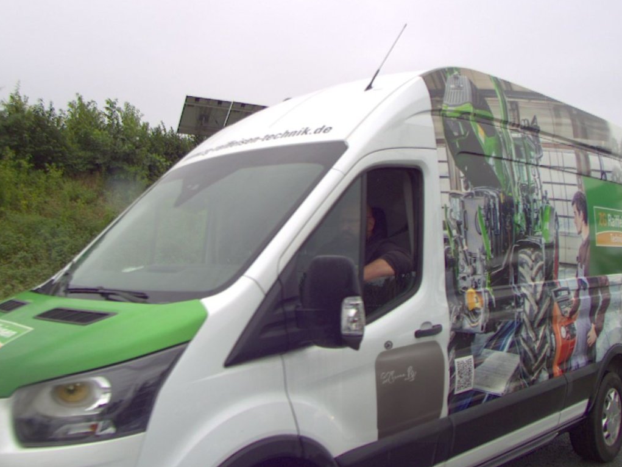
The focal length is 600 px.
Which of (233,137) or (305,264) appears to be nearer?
(305,264)

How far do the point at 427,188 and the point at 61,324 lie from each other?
196 cm

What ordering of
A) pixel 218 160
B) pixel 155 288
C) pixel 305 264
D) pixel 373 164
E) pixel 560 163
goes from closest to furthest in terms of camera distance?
pixel 305 264, pixel 155 288, pixel 373 164, pixel 218 160, pixel 560 163

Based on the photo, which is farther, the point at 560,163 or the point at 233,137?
the point at 560,163

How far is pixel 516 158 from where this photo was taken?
3.89 m

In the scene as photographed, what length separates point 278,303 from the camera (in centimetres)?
242

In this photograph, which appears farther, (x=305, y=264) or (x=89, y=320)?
(x=305, y=264)

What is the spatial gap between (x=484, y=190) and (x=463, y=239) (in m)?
0.32

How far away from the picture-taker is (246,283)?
2.50 m

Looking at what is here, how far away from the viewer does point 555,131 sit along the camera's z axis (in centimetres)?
443

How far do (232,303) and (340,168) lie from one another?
924 millimetres

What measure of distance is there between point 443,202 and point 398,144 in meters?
0.43

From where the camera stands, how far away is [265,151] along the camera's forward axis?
3.32m

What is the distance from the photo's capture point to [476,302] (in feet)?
11.0

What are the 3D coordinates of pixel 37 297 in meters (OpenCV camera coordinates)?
(-1.48, 0.34, 3.14)

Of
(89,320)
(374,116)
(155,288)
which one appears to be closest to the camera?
(89,320)

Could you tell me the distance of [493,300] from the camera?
11.6 feet

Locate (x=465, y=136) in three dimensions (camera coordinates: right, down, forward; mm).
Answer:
(840, -506, 3458)

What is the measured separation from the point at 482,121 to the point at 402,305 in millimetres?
1312

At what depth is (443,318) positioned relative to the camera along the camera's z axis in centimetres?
318

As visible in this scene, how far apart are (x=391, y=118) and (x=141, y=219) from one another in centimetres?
170

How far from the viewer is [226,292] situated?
2.48 metres

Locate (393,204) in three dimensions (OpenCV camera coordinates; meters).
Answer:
(0.49, -0.16, 3.71)
